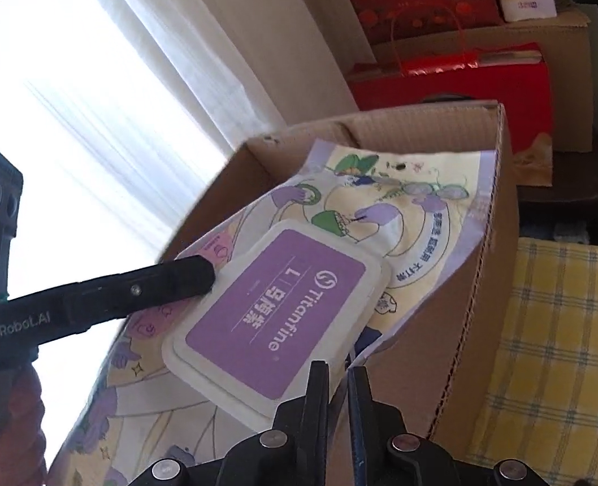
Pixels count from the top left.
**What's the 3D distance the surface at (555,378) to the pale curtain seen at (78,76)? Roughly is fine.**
About 50 cm.

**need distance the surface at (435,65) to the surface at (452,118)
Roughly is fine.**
About 30 cm.

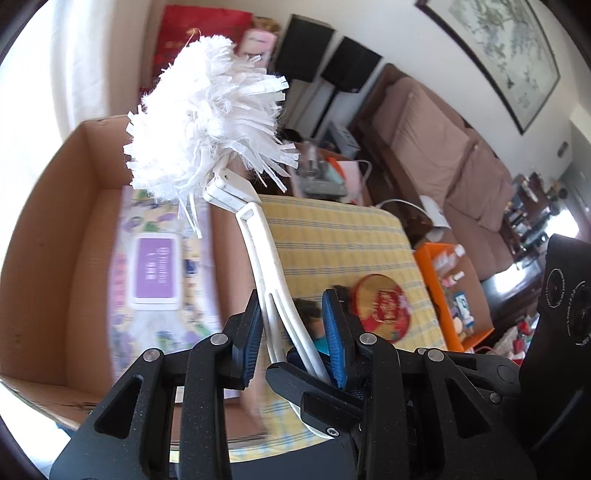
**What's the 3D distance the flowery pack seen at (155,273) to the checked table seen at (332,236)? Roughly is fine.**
About 30 cm.

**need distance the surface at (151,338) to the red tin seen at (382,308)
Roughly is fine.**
About 30 cm.

